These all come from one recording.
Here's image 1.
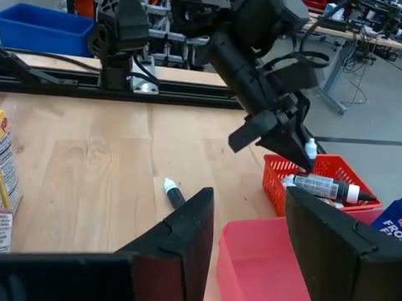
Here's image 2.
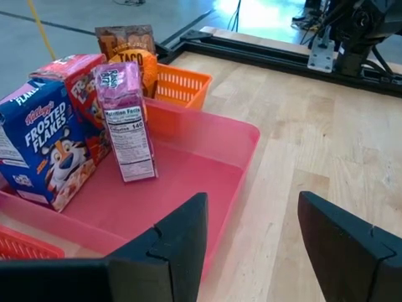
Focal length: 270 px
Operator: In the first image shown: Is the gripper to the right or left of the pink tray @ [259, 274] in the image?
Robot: Left.
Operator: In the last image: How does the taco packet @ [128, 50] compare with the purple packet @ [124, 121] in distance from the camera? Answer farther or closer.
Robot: Farther.
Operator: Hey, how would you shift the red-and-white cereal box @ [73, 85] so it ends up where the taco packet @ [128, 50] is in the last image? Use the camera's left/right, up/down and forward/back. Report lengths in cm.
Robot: 1.3 centimetres to the right, 7.9 centimetres up, 11.7 centimetres forward.
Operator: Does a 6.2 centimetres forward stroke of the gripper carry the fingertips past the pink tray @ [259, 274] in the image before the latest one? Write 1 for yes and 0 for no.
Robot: 0
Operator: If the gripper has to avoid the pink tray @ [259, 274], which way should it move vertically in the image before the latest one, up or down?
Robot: Up.
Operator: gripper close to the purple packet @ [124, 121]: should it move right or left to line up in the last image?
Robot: Left.
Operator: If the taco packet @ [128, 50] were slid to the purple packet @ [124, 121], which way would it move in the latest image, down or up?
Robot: Down.
